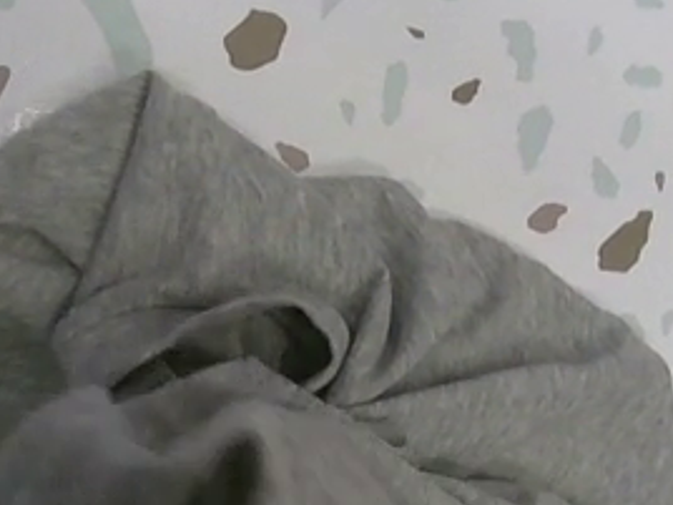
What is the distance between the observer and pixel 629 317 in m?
0.34

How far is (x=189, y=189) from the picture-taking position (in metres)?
0.26

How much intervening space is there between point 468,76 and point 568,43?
1.42 inches

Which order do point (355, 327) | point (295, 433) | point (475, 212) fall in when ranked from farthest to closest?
point (475, 212) > point (355, 327) > point (295, 433)

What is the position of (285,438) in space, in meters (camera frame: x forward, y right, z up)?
(0.240, -0.013, -0.046)

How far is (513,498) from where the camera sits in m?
0.30

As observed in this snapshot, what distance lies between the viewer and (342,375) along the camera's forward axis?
275mm

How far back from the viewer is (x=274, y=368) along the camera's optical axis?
26.8 cm

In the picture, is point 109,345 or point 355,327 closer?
point 109,345

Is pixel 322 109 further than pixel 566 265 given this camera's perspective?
No

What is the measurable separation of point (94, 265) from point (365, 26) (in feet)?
0.35

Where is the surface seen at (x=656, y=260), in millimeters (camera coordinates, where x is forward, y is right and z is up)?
(338, 105, -3)

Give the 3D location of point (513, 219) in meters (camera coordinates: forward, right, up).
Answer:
(0.314, 0.054, 0.009)

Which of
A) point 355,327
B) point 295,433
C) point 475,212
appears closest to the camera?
point 295,433

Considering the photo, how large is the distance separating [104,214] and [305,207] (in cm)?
5.7

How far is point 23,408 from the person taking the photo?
0.833 ft

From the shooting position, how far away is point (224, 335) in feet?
0.86

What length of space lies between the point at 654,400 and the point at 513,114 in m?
0.11

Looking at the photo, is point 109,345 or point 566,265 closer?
point 109,345

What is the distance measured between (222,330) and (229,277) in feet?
0.05

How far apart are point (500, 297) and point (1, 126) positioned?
0.15 metres

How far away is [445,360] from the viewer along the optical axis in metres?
0.30

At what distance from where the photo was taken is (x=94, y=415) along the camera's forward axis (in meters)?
0.24
